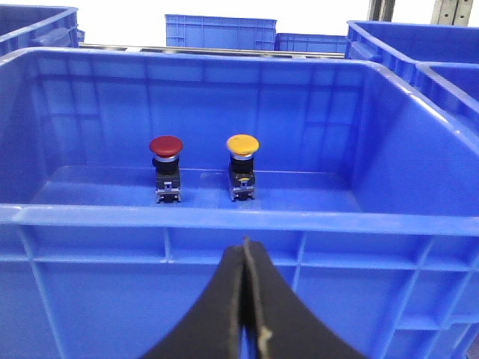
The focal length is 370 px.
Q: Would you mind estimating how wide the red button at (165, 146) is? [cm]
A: 3.6 cm
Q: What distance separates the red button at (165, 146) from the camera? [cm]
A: 42.4 cm
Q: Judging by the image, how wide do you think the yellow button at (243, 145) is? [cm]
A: 3.8 cm
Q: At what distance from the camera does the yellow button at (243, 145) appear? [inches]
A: 17.1 in
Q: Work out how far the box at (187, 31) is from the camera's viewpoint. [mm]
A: 1437 mm
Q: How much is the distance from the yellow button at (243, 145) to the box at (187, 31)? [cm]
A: 114.2 cm
